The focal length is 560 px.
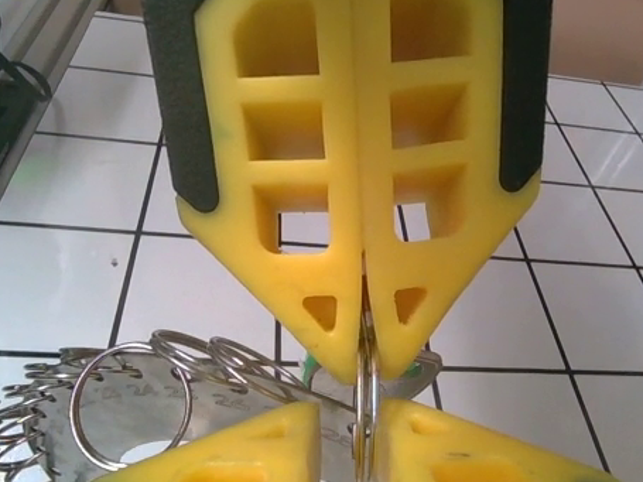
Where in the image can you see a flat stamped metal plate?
(156,424)

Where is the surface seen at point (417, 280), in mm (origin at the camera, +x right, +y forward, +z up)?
(14, 81, -6)

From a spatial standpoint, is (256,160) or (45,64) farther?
(45,64)

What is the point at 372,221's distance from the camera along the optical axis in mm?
79

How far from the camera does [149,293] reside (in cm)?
36.8

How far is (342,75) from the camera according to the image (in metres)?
0.072

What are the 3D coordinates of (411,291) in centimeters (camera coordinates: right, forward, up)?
(1.4, 8.5, -0.8)

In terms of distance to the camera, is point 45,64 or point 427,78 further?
point 45,64

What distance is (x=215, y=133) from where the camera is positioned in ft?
0.245

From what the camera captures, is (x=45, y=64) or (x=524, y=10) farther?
(x=45, y=64)

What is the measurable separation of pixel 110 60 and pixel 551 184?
43.7cm

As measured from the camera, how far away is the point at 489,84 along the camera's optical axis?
7.3cm

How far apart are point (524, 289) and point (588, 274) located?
0.065 metres

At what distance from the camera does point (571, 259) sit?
454 mm

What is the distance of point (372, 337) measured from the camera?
0.283 ft

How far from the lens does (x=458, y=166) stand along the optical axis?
7.7 centimetres

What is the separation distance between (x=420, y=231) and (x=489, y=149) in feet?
1.225

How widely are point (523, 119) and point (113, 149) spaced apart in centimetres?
43.1
